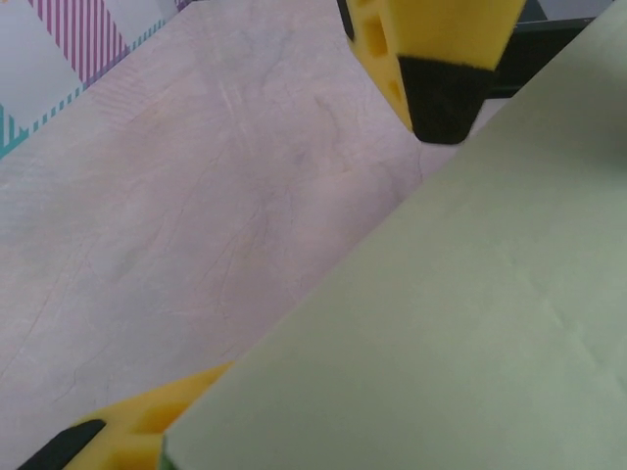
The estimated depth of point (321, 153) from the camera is 25.0 cm.
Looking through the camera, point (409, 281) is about 4.5 cm away.
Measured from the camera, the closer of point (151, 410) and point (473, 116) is point (151, 410).
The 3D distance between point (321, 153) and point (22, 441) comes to 20.9 cm.
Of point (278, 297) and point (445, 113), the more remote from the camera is point (278, 297).
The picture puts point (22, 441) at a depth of 15.5 cm.
